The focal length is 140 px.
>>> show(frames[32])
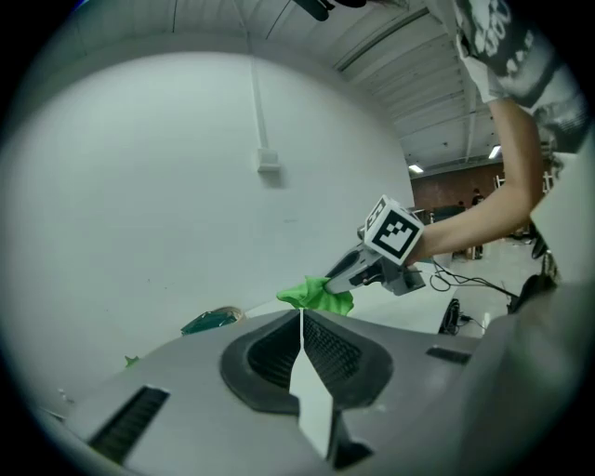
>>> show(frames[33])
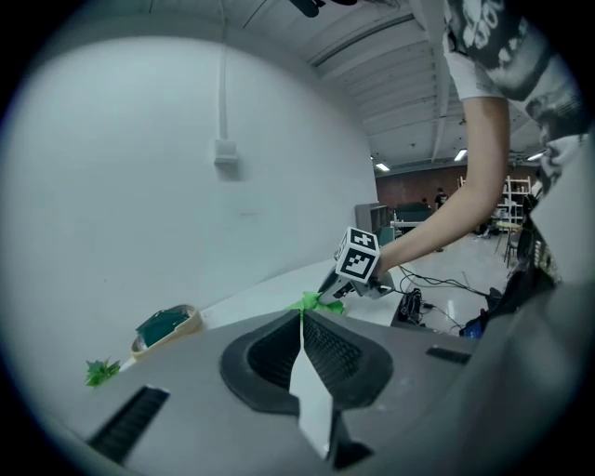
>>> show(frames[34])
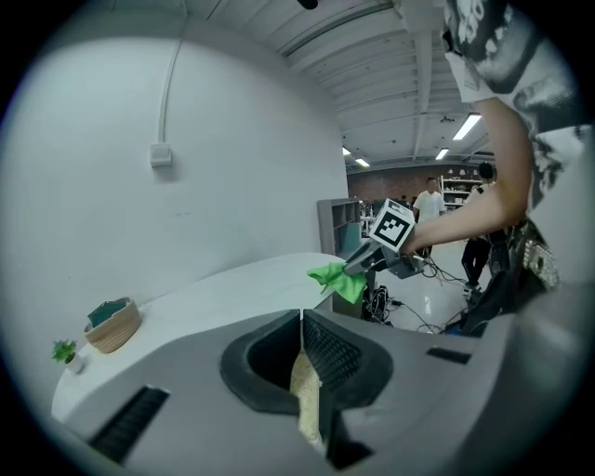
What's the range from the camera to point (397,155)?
400.8 cm

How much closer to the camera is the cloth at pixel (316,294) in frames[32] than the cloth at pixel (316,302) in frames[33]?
9.0 cm

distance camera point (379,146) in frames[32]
109.8 cm

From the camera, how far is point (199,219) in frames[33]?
45.0 cm

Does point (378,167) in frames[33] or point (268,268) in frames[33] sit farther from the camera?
point (378,167) in frames[33]

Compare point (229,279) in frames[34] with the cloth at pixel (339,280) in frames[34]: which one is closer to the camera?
the cloth at pixel (339,280) in frames[34]

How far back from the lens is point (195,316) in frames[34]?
34.5 cm

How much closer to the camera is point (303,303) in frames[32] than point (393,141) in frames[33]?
260.7 cm

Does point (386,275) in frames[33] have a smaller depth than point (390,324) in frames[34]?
yes

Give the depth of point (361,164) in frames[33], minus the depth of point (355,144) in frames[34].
-200.3 cm

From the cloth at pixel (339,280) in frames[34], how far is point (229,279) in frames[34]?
47.8 cm

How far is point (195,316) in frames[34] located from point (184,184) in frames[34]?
54.2 cm

